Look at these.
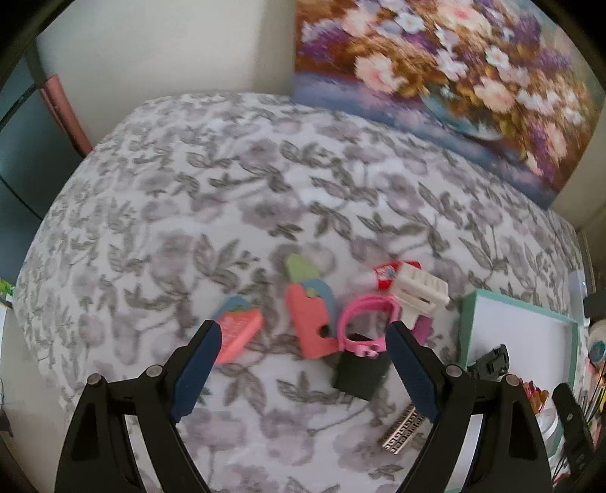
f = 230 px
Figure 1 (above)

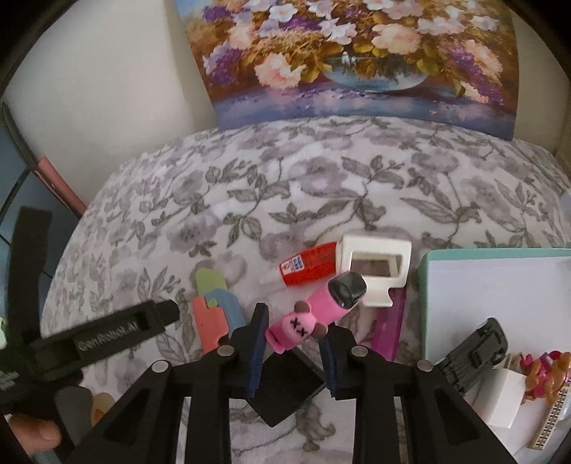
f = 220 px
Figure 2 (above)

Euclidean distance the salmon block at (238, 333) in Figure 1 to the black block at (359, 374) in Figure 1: 11 centimetres
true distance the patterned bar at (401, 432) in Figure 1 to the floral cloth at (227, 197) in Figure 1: 33 centimetres
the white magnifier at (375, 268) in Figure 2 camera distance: 17 centimetres
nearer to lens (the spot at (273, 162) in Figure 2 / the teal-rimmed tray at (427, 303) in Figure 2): The teal-rimmed tray at (427, 303) in Figure 2
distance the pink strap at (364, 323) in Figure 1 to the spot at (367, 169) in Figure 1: 21 centimetres
